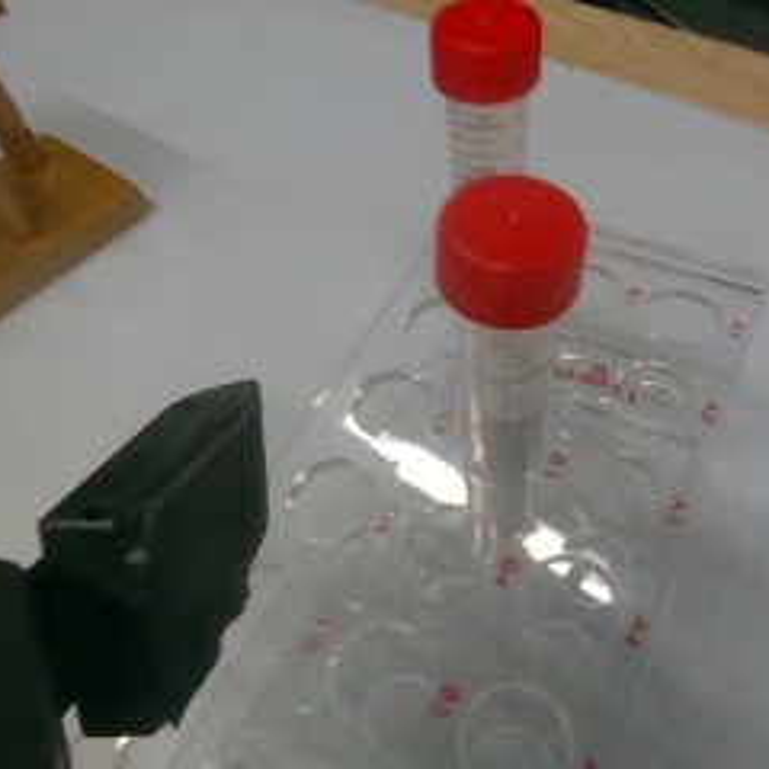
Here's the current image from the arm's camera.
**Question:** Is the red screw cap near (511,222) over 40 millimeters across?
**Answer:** nope

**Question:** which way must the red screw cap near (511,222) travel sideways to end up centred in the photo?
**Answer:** left

